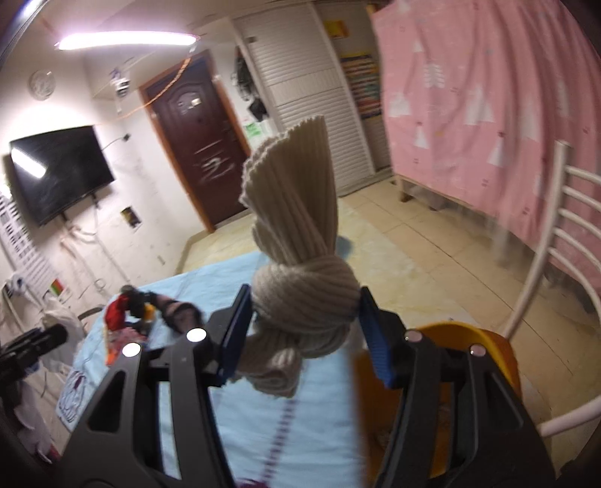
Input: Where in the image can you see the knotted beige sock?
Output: 301,270
